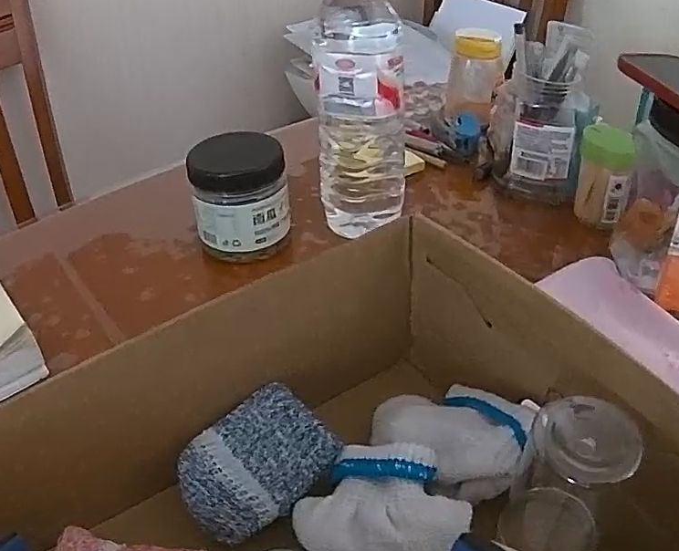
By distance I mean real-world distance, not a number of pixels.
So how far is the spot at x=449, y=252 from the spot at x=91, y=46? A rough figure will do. Estimated: 103 cm.
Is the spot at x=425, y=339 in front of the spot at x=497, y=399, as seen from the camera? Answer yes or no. no
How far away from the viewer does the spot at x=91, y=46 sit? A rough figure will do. The spot at x=91, y=46 sits about 114 cm away.
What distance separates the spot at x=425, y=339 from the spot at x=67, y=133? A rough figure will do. 102 cm
